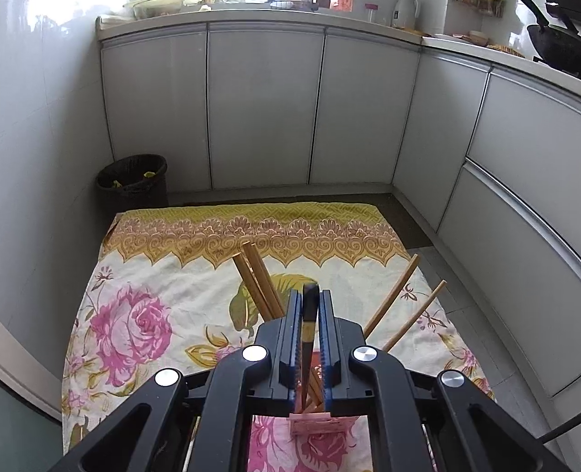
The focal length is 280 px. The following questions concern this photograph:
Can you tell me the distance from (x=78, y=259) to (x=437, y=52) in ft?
4.49

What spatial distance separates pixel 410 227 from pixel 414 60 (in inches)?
27.75

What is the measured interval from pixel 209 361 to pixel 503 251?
2.578 ft

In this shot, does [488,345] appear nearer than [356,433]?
No

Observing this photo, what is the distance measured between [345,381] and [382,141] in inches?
46.47

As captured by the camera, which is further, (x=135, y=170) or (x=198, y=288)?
(x=135, y=170)

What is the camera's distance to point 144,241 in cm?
49.7

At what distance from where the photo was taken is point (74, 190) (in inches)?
25.30

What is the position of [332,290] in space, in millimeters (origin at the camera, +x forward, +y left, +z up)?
(452, -68, -89)

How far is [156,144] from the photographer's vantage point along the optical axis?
926mm

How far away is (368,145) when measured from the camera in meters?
1.10

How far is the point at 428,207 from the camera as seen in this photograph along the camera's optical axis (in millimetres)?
1001

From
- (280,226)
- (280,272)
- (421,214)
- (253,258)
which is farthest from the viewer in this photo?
(421,214)

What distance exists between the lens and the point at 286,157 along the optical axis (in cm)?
107.7

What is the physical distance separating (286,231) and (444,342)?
0.35m

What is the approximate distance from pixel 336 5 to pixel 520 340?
168.4cm

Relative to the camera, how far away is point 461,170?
0.79m

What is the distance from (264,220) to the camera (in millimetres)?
571

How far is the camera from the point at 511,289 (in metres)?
0.61

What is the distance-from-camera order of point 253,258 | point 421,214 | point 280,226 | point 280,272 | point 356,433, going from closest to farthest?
point 253,258 → point 356,433 → point 280,272 → point 280,226 → point 421,214

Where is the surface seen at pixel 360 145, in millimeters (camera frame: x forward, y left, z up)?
(1099, -285, 374)

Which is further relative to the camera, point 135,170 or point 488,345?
point 135,170

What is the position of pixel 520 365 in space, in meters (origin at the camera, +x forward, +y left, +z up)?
(0.557, -0.666, -0.391)
